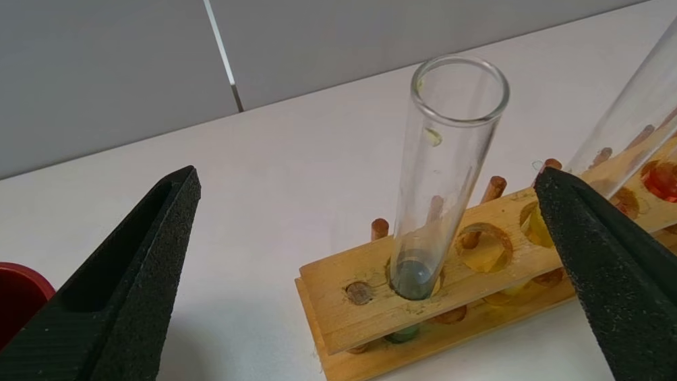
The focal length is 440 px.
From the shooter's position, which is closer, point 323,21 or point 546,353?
point 546,353

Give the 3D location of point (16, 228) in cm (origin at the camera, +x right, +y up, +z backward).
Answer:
(-22.7, -2.7, -30.0)

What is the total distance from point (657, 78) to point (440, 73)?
0.064m

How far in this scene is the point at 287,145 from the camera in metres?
0.331

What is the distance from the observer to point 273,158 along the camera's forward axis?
325mm

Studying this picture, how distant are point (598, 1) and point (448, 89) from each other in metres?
0.392

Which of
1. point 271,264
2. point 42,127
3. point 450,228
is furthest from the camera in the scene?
point 42,127

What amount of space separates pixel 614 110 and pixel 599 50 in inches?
11.82

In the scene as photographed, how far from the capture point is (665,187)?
0.187 m

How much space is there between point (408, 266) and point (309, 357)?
0.411 feet

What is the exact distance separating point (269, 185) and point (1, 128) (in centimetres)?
18.6

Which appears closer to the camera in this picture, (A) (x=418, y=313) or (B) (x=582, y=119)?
(A) (x=418, y=313)

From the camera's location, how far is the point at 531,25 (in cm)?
38.6

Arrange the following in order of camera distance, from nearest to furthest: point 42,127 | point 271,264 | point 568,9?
point 271,264
point 42,127
point 568,9

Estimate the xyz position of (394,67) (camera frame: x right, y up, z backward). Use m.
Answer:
(0.047, 0.105, -0.370)

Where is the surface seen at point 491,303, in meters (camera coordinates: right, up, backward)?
(0.084, -0.061, -0.238)

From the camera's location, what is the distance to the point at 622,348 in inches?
3.35

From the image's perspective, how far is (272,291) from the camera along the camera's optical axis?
0.264 m

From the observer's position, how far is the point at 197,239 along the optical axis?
0.287 meters

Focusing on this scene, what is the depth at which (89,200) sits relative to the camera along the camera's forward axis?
1.019 feet

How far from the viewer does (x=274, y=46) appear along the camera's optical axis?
0.314m

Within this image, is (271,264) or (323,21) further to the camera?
(323,21)

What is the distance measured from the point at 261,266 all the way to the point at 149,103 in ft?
0.491
